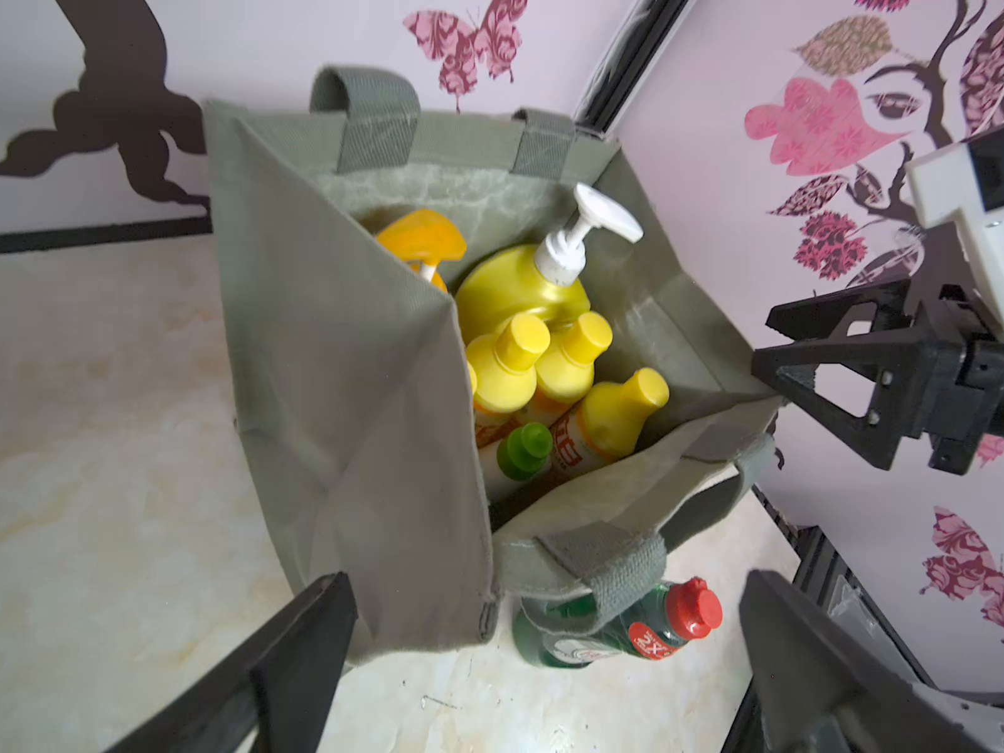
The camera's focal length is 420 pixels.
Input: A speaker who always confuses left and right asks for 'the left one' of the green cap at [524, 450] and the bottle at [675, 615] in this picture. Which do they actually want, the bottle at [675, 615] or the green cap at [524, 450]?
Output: The bottle
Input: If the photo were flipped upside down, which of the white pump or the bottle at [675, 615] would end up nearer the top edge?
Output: The bottle
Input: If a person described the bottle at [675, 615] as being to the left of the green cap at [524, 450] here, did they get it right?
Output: No
